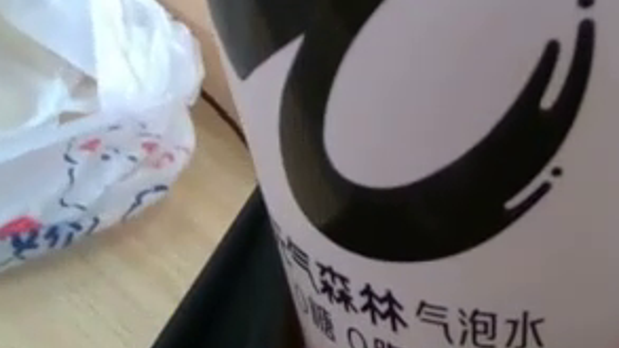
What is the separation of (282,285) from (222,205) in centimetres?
30.7

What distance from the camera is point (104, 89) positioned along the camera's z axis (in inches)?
15.27

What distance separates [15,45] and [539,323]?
1.351ft

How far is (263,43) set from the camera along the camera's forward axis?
65 millimetres

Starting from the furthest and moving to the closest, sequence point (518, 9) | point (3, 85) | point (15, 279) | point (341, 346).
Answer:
point (3, 85) > point (15, 279) > point (341, 346) > point (518, 9)

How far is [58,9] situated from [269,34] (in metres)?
0.39

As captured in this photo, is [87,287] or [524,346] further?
[87,287]

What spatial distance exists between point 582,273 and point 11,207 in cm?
25.2

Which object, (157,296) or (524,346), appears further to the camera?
(157,296)

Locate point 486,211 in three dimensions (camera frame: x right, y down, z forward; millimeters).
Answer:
(16, 4, 63)

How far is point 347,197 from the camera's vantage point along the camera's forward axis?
0.07 metres

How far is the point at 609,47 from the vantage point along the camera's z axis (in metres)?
0.05

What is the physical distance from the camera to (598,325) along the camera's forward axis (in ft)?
0.23

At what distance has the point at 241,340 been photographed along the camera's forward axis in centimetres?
8.9

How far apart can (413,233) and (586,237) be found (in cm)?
1.7

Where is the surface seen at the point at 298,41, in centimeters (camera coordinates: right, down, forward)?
(-0.1, -1.1, 6.2)

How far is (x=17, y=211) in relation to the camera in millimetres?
280

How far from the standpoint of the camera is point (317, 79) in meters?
0.06

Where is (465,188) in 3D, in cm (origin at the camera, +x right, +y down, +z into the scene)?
(1.4, 0.1, 6.2)

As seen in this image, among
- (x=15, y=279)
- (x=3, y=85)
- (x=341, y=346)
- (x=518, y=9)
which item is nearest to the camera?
(x=518, y=9)

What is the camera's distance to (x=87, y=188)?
0.31 m
